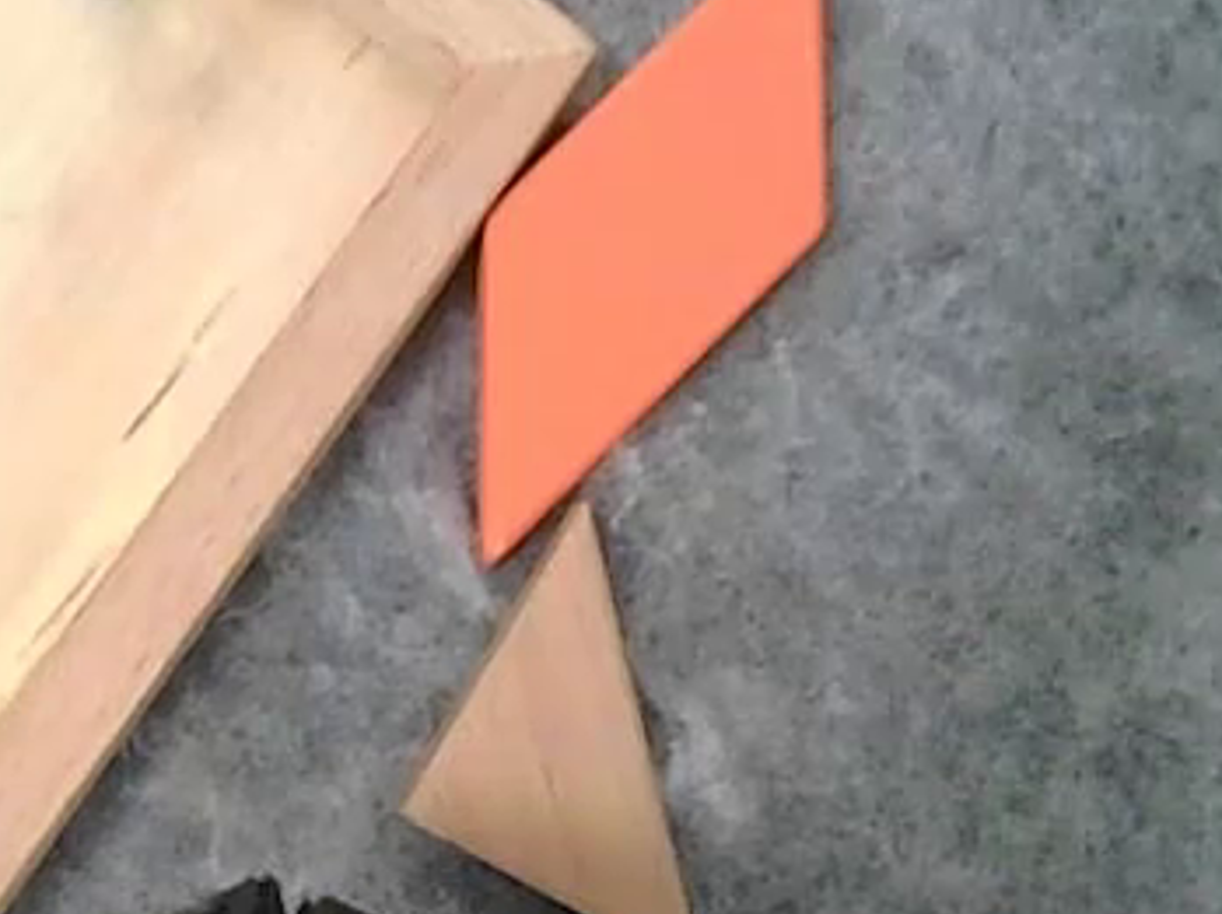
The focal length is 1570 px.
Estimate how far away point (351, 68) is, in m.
0.16
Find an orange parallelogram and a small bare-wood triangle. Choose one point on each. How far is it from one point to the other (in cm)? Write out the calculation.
Orange parallelogram: pixel (653, 215), depth ≈ 15.6 cm
Small bare-wood triangle: pixel (565, 768), depth ≈ 15.2 cm
Offset across the image ≈ 5.5 cm
Depth offset = 15.6 - 15.2 = 0.4 cm
Distance = √(offset across the image² + depth offset²) = √(5.5² + 0.4²) = 5.5 cm
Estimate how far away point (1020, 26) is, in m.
0.17
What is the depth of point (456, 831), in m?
0.15
